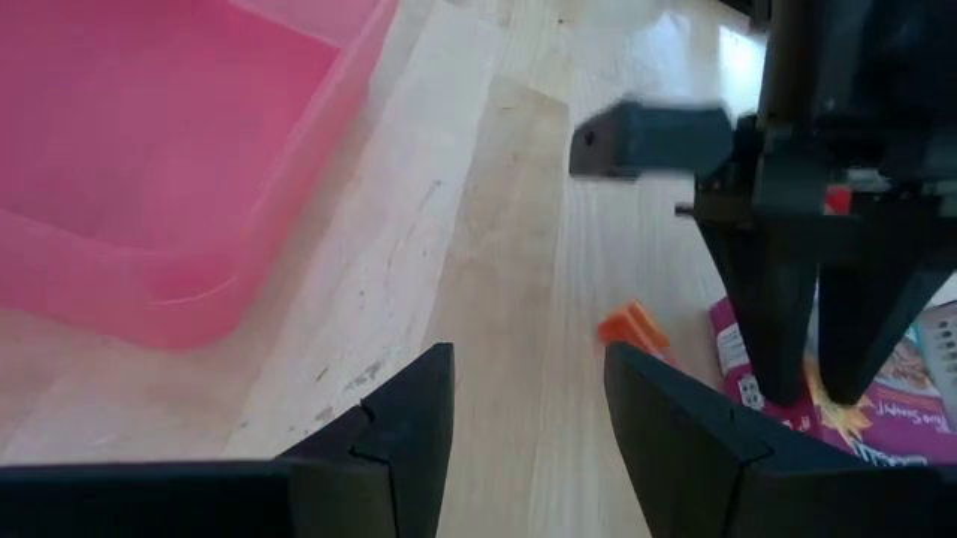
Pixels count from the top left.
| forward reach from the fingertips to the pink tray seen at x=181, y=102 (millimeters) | 105 |
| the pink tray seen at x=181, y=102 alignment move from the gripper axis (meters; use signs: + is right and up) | -0.130, 0.054 |
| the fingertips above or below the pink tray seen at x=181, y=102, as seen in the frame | below |
